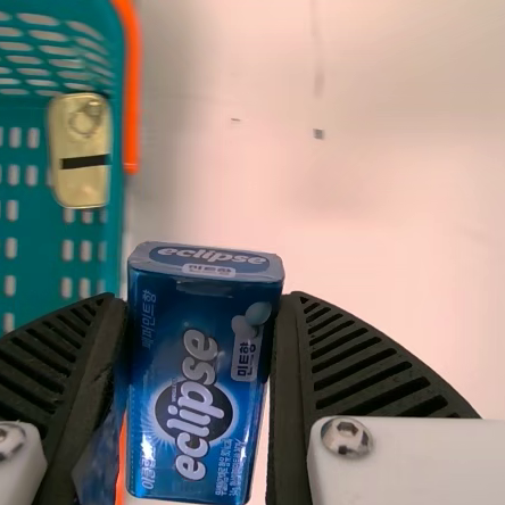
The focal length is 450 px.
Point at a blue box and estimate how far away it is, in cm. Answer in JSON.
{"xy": [204, 304], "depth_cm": 11.1}
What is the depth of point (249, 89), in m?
0.303
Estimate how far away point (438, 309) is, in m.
0.310
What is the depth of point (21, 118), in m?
0.434
